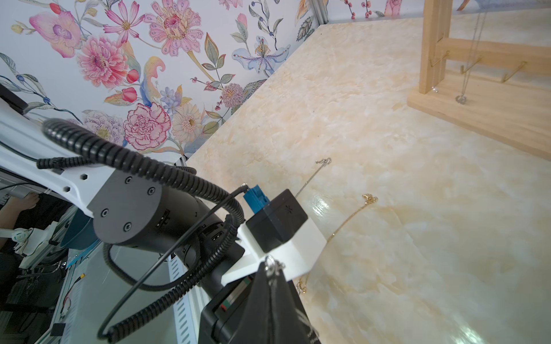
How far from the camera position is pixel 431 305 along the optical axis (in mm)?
217

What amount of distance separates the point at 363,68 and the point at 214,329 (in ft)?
1.820

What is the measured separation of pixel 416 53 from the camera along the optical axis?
1.387 feet

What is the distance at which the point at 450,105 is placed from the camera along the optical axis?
31.2cm

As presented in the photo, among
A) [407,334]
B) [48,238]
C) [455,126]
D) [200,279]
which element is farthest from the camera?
[48,238]

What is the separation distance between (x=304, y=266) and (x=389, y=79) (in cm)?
45.7

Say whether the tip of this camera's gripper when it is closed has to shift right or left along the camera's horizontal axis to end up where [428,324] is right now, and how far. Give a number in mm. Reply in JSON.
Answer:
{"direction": "right", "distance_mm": 174}

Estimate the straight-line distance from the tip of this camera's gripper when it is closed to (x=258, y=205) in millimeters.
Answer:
49

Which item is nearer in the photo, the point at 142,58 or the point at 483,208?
the point at 483,208

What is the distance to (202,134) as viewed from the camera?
0.746 meters

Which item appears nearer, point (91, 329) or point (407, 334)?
point (407, 334)

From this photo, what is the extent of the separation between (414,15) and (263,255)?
697 millimetres

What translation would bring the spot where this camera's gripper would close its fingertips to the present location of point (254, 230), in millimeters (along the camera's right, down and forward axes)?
(-11, -10, 35)

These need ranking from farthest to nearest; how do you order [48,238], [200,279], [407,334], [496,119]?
[48,238] → [496,119] → [407,334] → [200,279]

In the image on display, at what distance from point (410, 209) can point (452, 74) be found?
0.248 meters

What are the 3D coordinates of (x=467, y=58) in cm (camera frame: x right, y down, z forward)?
(27.6, -13.8, 26.7)

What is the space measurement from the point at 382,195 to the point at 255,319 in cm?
30.2

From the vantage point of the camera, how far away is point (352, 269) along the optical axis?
10.71 inches

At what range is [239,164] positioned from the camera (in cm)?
53.4

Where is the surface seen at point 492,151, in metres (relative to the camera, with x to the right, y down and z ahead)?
(0.306, -0.017, 0.262)

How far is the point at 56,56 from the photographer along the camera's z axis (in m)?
0.480

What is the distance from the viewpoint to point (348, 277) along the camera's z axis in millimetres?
269

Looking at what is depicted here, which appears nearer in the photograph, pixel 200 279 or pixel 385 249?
pixel 200 279

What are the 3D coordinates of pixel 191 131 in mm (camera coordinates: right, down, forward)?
(-291, -117, 724)

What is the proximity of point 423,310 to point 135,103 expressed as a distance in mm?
781

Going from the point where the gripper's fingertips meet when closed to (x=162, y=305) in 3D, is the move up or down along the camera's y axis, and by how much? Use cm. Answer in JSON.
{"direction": "down", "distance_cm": 5.0}

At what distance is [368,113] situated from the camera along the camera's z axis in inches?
15.87
